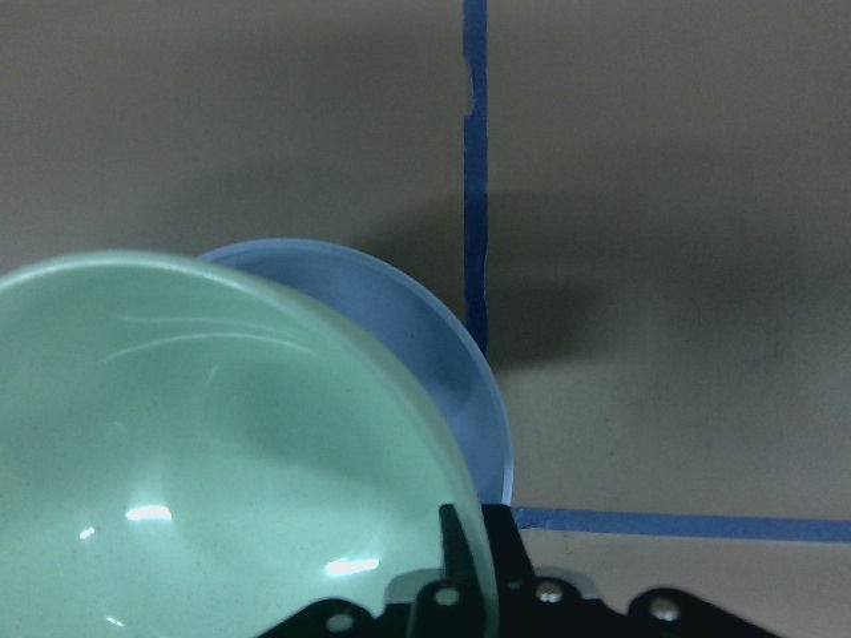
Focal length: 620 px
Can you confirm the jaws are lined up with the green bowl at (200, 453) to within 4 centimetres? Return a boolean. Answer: false
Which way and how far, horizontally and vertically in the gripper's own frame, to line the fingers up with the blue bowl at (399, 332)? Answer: left: 2.6 centimetres, then up: 4.1 centimetres
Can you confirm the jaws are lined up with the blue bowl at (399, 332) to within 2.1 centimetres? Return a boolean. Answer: false
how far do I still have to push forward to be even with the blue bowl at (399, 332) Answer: about 10.2 centimetres
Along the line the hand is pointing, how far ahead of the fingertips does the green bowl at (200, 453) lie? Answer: about 1.9 centimetres
